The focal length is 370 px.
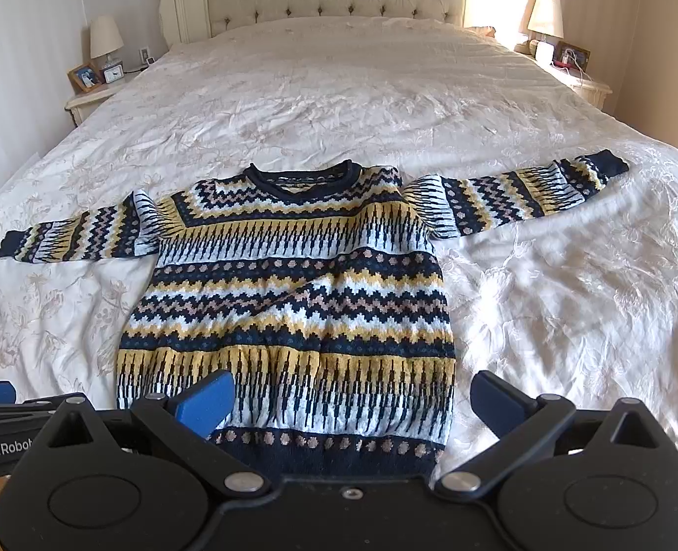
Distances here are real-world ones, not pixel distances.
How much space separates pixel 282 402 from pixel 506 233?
0.391 m

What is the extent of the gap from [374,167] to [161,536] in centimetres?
60.5

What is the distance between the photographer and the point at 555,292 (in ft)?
1.369

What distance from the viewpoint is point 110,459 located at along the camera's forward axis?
0.055 metres

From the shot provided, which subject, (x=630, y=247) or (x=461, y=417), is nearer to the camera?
(x=461, y=417)

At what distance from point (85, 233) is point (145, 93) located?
2.658 ft

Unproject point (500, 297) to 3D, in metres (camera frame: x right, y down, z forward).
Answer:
(0.201, 0.026, 0.426)

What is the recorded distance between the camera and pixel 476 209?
0.536m

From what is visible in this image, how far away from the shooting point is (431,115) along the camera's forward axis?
31.80 inches

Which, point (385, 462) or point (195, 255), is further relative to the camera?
point (195, 255)

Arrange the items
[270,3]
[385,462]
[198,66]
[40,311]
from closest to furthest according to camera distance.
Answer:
1. [385,462]
2. [40,311]
3. [198,66]
4. [270,3]

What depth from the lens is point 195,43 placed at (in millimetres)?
1478

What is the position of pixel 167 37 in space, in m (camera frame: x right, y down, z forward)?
(-0.944, -1.304, 1.530)

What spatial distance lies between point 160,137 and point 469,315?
791mm

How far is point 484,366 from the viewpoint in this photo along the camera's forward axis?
374 millimetres

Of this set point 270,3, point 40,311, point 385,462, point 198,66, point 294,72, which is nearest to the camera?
point 385,462

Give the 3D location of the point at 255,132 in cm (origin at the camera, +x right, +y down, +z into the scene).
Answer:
(-18.6, -31.8, 75.8)

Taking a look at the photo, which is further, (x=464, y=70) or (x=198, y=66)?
(x=198, y=66)

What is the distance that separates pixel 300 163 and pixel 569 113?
0.819 m

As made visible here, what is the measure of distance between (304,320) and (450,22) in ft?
6.109

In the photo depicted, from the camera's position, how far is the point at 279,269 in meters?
0.463

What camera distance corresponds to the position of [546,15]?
4.473 feet

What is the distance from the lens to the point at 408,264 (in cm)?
45.1
